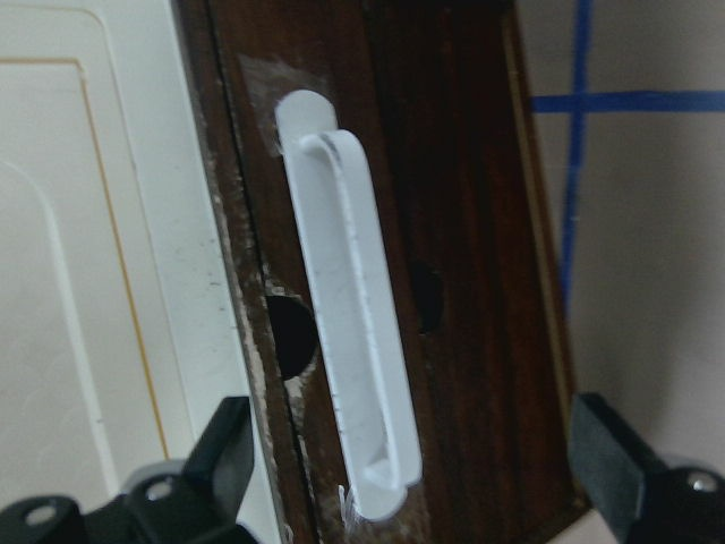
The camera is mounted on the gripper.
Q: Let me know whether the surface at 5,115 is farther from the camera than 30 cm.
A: no
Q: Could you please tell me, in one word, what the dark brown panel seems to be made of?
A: Wood
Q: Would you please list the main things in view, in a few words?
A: White handle, dark brown panel, white panel, blue lines, black gripper fingers
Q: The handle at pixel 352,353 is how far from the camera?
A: ~25.1 cm
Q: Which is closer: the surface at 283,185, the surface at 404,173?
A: the surface at 283,185
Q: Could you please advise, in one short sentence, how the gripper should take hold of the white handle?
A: Close the jaws gently around the raised bar of the handle and pull steadily.
